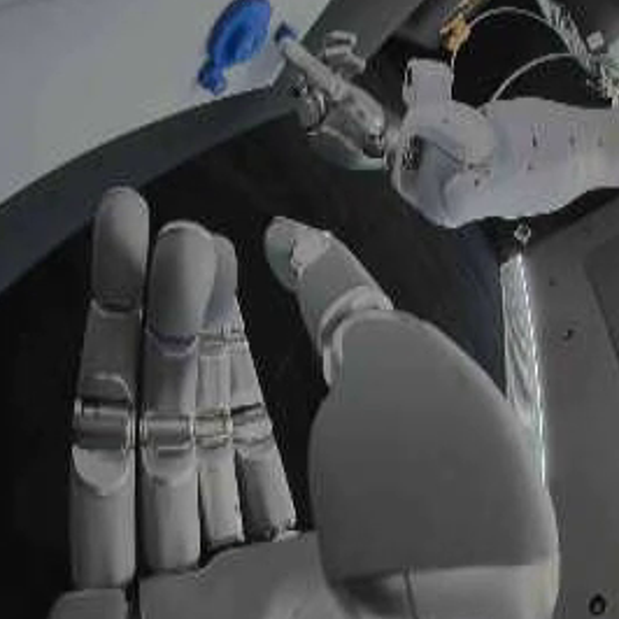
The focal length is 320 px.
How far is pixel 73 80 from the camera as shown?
0.13m

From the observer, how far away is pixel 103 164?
9.06 inches

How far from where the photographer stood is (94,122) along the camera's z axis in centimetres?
16.9

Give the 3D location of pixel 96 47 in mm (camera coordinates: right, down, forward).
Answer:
(-113, -119, 128)

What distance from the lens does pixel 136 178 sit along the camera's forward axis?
0.29 m

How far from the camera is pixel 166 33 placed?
166 mm

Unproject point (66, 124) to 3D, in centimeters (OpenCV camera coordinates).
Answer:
(-14.6, -9.6, 14.8)

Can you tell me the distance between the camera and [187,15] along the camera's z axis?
16.8 cm

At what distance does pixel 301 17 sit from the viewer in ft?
0.96

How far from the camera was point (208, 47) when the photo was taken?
213mm

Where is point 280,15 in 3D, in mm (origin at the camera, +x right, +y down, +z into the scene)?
(-26, -228, 258)

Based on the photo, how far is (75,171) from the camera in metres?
0.20
